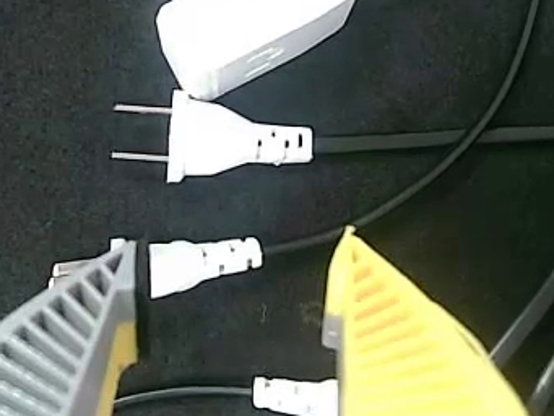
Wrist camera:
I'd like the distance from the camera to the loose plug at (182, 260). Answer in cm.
18.3
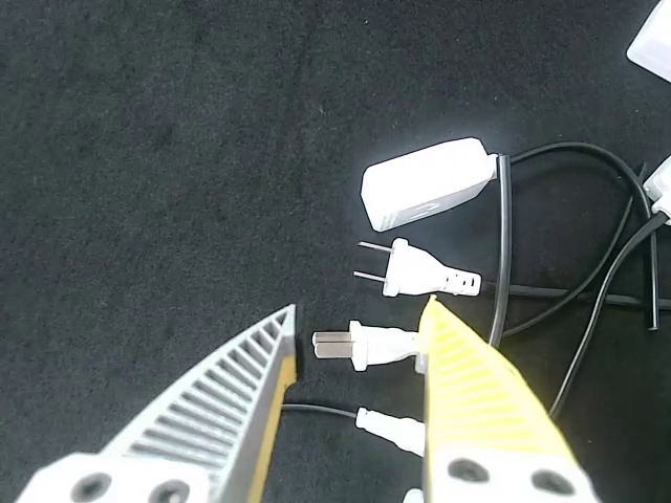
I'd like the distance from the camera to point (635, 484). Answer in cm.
18.4
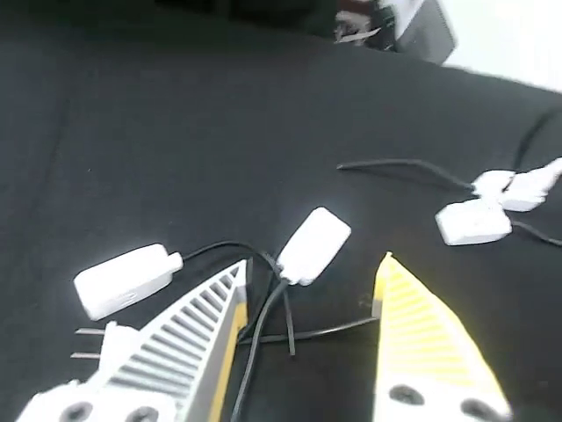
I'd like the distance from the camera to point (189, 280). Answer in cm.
26.0
